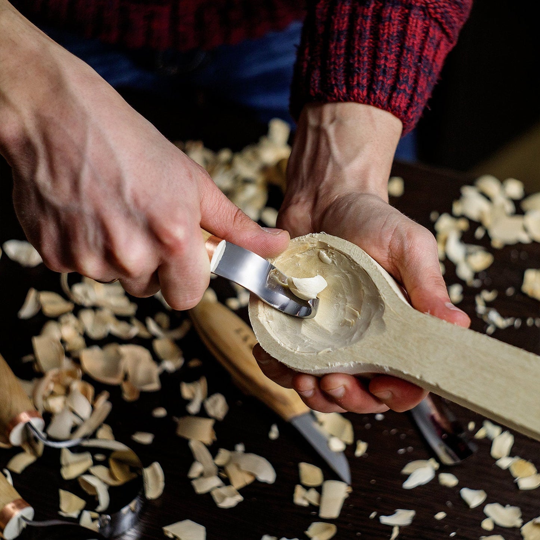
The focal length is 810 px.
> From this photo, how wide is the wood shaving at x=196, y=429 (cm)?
1.5 cm
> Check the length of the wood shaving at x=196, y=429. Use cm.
2.6 cm
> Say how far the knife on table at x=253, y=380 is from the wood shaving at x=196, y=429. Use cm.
4.9 cm
